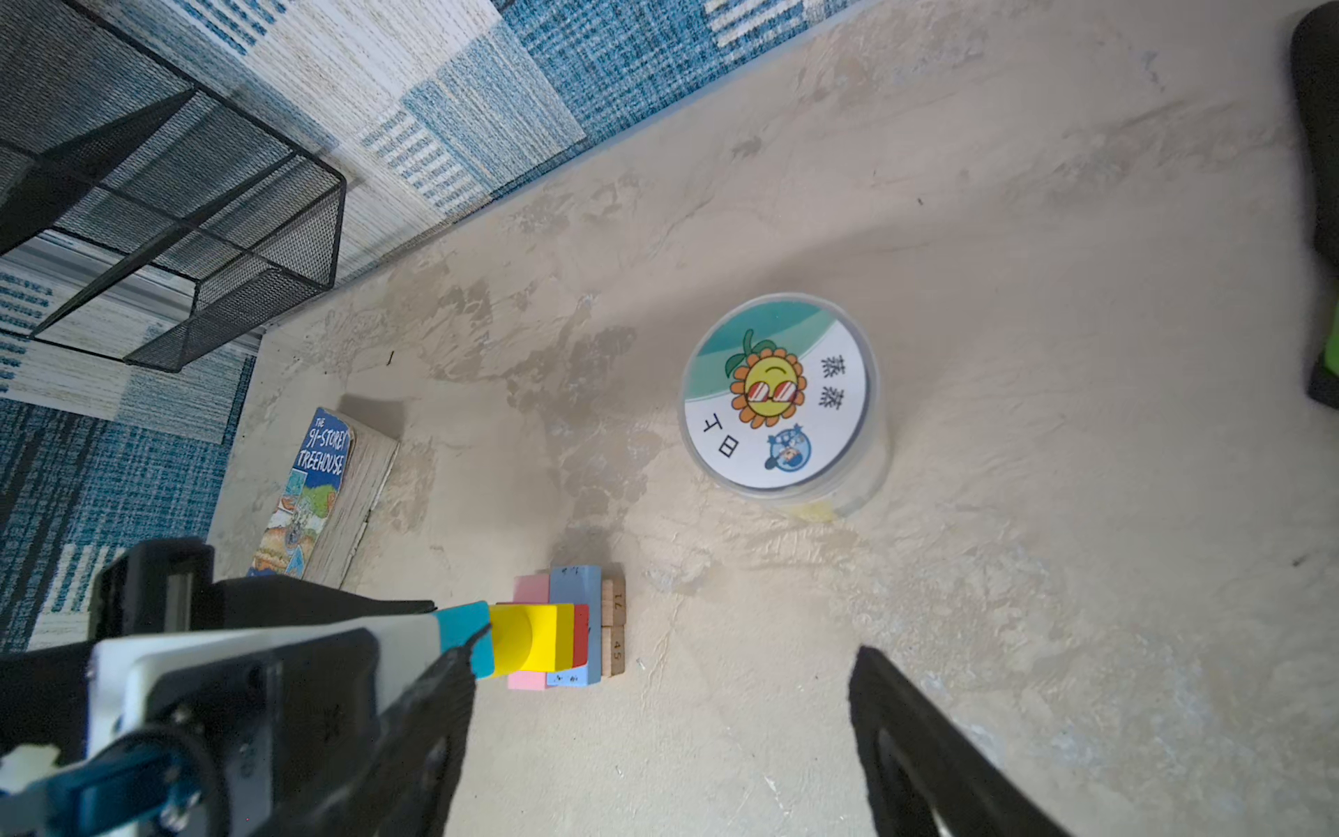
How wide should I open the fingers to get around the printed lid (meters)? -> 0.076
